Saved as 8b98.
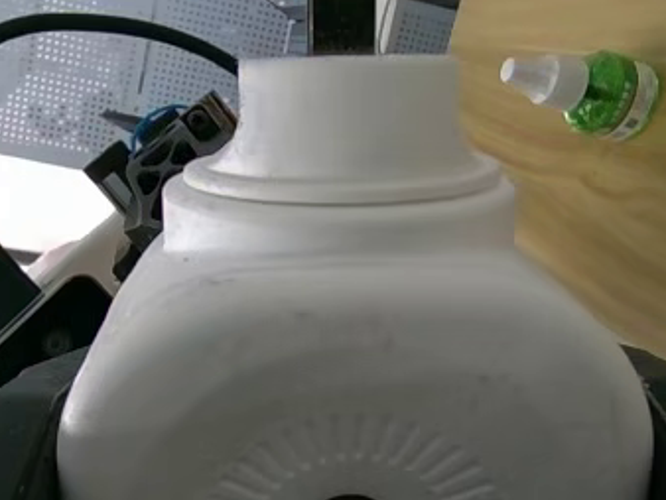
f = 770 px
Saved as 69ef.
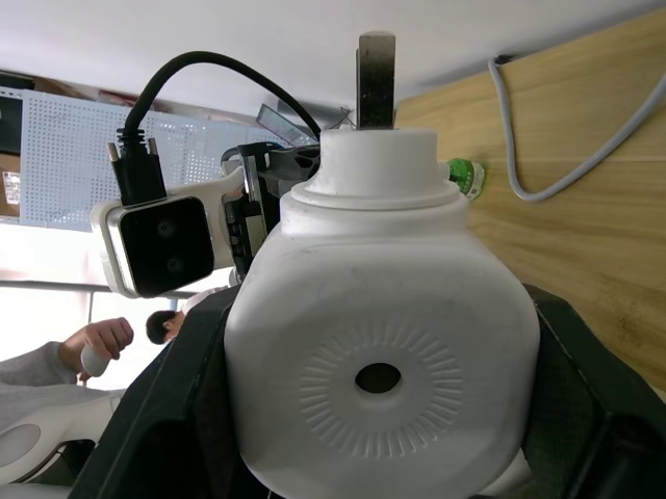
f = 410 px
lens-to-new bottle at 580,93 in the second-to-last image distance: 17.7 inches
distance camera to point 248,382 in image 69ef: 2.8 inches
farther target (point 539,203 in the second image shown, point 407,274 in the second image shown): Point 539,203 in the second image shown
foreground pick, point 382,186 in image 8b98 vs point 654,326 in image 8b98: Point 382,186 in image 8b98
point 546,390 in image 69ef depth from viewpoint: 2.8 inches
